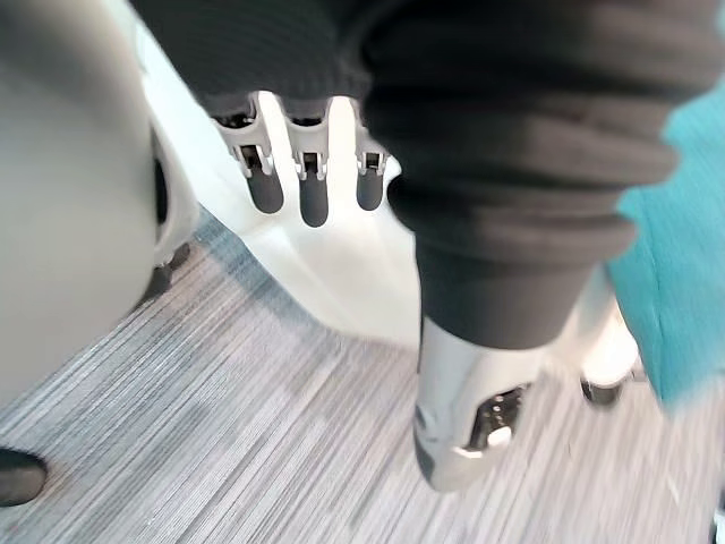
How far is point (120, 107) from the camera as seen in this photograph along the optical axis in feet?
0.42

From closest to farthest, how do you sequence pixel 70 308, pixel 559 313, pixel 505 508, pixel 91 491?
pixel 559 313, pixel 70 308, pixel 91 491, pixel 505 508

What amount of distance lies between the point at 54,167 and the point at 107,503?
0.55 metres

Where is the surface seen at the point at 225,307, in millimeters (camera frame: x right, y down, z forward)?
(-234, 42, 552)

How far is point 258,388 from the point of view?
0.57 meters

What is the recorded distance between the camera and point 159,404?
49.7 cm

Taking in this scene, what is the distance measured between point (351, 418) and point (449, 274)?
0.64 metres

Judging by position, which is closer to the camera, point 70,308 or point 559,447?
point 70,308

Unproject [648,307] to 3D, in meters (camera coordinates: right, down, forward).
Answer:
(0.176, 0.016, 0.218)

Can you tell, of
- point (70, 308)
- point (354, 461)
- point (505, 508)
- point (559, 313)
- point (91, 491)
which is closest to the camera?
point (559, 313)

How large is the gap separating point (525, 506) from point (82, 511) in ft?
3.25

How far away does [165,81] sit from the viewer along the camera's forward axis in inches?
12.39

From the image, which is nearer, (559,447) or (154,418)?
(154,418)

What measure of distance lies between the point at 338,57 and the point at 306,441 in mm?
644

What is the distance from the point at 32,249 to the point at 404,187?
13.0 centimetres

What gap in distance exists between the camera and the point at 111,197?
0.447ft

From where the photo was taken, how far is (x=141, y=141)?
0.14 m

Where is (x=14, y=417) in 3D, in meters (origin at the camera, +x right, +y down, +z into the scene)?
(-0.442, 0.168, 0.418)

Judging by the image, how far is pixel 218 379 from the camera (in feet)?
1.76

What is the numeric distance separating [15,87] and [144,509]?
579mm

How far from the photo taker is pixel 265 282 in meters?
0.59

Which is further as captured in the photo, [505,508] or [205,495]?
[505,508]

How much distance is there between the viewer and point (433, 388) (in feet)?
0.28
